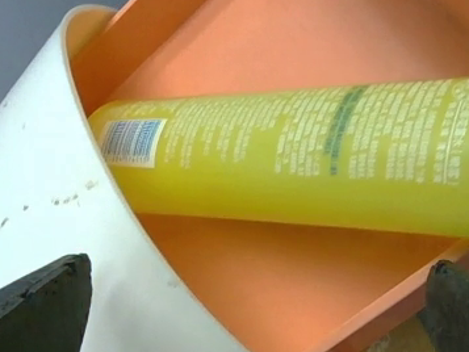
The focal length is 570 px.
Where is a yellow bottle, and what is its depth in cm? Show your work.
Pixel: (421, 156)
Opposite edges: (426, 81), (436, 233)
Size in pixels = sqrt((436 - 426)**2 + (233 - 81)**2) = 152 px
True size ~ 3.8 cm
Distance from the camera = focal length * true size / size in pixels = 570 * 3.8 / 152 = 14.2 cm
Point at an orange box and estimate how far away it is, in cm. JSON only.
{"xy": [285, 4], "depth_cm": 23.9}
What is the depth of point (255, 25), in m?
0.246
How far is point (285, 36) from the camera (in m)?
0.235
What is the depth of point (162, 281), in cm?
15.1
